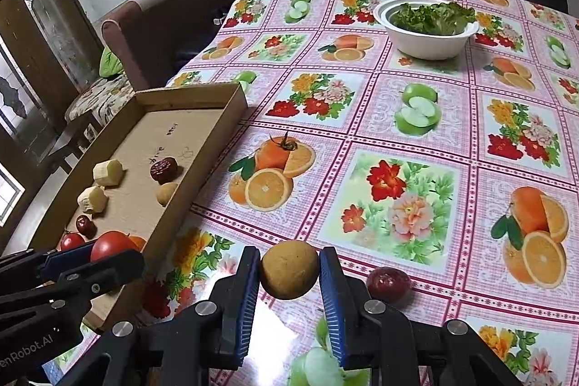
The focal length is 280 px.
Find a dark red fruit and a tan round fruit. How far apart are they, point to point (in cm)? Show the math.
Dark red fruit: at (388, 283), depth ≈ 15.1 cm
Tan round fruit: at (289, 269), depth ≈ 10.8 cm
Offset across the image ≈ 6.4 cm
Depth offset = 15.1 - 10.8 = 4.3 cm
Straight-line distance = sqrt(offset across the image^2 + depth offset^2) = sqrt(6.4^2 + 4.3^2) = 7.7 cm
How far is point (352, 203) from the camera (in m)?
0.222
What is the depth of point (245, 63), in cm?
42.3
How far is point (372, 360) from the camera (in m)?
0.061
